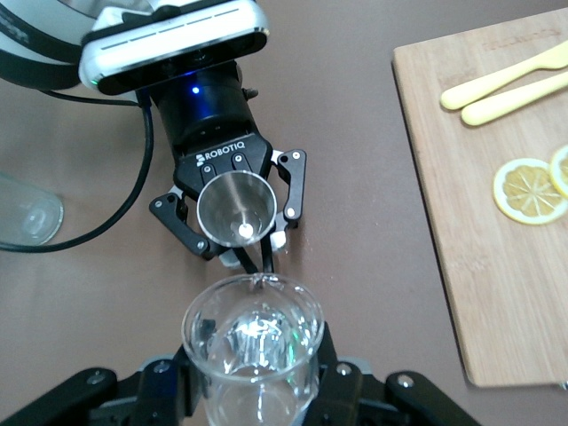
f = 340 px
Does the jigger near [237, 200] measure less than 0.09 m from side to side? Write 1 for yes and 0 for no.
1

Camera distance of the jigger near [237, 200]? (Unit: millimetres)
approximately 225 mm

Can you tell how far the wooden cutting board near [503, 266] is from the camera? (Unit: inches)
approximately 11.0 in

